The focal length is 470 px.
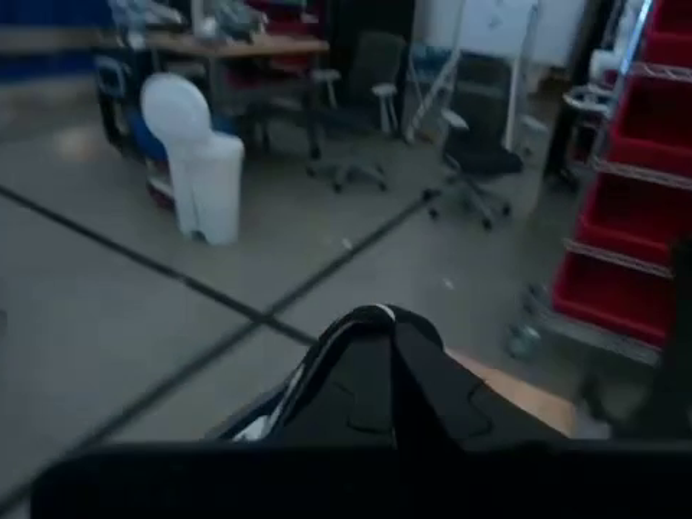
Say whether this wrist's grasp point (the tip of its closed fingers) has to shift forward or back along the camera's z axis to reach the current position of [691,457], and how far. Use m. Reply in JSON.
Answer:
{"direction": "back", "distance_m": 0.074}

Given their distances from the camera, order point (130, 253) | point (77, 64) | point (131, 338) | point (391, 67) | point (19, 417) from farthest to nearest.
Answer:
point (77, 64)
point (391, 67)
point (130, 253)
point (131, 338)
point (19, 417)

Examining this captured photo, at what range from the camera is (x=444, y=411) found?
68mm

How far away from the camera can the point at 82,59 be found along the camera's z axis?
16.324ft

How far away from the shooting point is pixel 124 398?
73.60 inches

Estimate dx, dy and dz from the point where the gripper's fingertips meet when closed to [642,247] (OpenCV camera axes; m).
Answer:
(1.056, -0.064, 1.538)

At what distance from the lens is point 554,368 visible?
7.224 feet

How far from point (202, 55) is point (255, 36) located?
579 mm

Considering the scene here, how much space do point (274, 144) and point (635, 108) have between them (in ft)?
12.136

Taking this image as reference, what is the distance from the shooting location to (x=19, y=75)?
4626 mm

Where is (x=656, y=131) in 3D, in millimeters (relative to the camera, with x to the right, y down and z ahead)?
(1074, -441, 1578)

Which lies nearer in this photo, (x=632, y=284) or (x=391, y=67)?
(x=632, y=284)

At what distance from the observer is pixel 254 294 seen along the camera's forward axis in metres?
2.546

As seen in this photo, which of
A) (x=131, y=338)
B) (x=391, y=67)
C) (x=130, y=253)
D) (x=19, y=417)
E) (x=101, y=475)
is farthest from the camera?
(x=391, y=67)

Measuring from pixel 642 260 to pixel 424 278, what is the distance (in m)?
1.327

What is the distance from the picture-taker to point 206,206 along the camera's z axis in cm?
283.2

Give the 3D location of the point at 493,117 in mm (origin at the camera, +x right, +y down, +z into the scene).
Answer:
(1154, -1108, 3619)

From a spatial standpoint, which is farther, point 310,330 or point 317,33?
point 317,33

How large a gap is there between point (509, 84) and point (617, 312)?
98.72 inches

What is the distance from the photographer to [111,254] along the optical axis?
278.6 cm

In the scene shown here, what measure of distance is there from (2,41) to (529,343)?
17.299 ft

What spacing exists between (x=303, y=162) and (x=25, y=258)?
2.434 m

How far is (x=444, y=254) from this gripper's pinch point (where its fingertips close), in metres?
3.076

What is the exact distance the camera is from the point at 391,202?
149.11 inches

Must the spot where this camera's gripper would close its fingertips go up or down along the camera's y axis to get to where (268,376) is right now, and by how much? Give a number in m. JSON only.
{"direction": "down", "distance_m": 0.493}

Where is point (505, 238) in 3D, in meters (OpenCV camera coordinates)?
(1.167, -0.153, 3.393)
